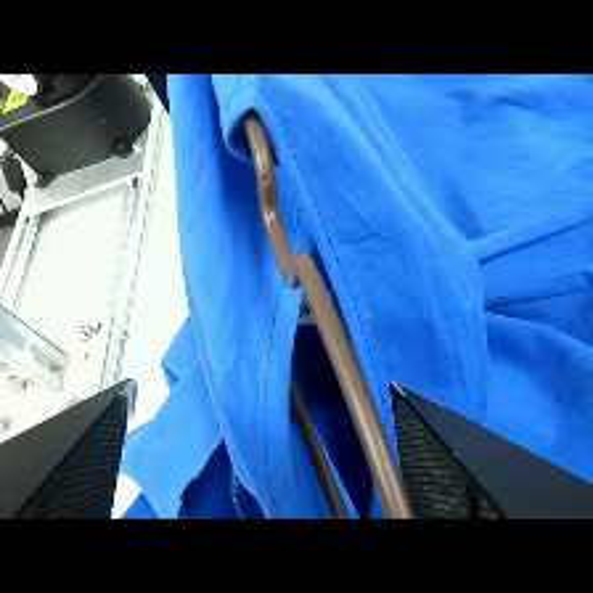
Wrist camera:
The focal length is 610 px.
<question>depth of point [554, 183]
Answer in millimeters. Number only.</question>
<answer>387</answer>
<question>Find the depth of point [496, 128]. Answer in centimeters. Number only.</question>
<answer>43.5</answer>
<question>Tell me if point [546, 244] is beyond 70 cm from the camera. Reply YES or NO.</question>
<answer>NO</answer>
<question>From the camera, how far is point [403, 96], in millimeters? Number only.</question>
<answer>485</answer>
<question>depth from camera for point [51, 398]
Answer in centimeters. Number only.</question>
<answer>49.0</answer>
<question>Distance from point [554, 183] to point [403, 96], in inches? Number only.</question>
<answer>6.0</answer>
